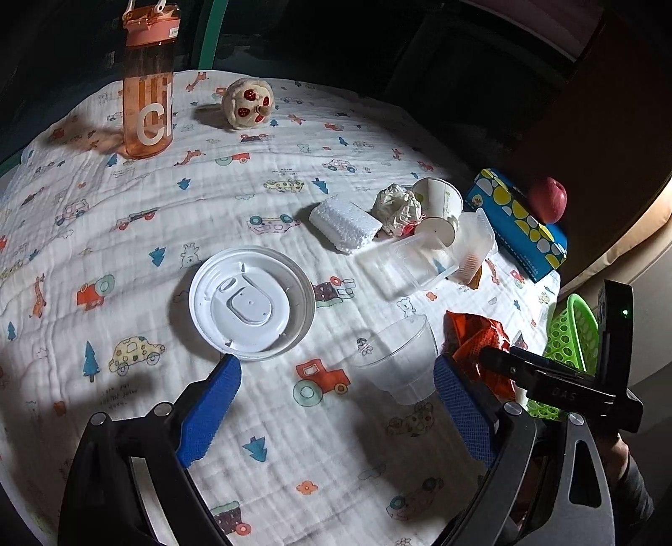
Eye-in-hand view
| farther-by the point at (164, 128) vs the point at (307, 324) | 4cm |
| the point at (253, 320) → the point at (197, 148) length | 27cm |
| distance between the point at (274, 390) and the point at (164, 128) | 34cm |
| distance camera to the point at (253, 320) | 19cm |
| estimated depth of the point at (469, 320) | 25cm |
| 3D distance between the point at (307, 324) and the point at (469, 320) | 17cm |
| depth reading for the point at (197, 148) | 28cm |
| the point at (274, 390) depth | 17cm |
